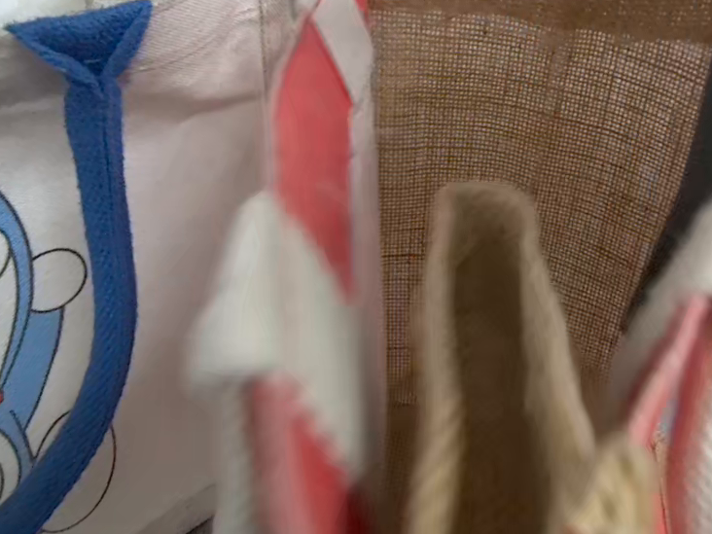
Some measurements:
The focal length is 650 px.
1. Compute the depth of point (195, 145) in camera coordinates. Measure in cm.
approx. 24.6 cm
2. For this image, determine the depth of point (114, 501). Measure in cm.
approx. 28.4 cm
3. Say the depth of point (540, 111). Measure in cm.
approx. 19.0 cm
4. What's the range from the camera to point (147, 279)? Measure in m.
approx. 0.256 m
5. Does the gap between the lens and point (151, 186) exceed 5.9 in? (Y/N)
Y
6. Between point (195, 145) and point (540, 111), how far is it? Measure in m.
approx. 0.125 m
